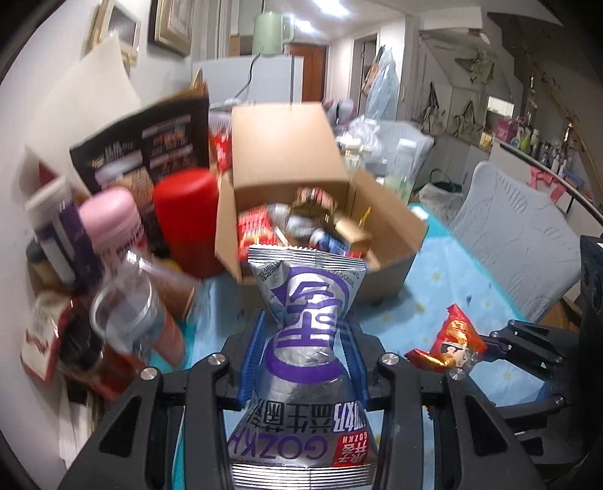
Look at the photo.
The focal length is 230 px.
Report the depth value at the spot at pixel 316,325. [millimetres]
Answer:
92 millimetres
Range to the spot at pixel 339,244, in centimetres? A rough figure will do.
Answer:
38 centimetres
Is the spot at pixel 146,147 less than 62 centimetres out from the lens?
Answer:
Yes
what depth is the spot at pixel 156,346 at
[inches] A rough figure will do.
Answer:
7 inches
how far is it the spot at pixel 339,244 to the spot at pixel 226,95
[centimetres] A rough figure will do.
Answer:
90 centimetres
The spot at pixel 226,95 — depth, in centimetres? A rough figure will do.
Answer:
81 centimetres
